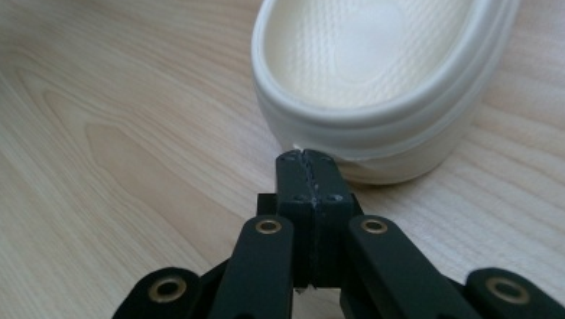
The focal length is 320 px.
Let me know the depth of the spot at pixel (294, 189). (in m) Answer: Approx. 0.082 m.
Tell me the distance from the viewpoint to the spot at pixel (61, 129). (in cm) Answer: Approx. 19.5 cm.
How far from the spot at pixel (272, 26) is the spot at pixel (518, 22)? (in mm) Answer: Approx. 118 mm.
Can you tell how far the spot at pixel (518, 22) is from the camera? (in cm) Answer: Approx. 14.7 cm.
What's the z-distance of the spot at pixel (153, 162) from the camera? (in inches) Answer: Approx. 6.5 in.
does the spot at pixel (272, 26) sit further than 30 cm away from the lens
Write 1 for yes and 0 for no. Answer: 0
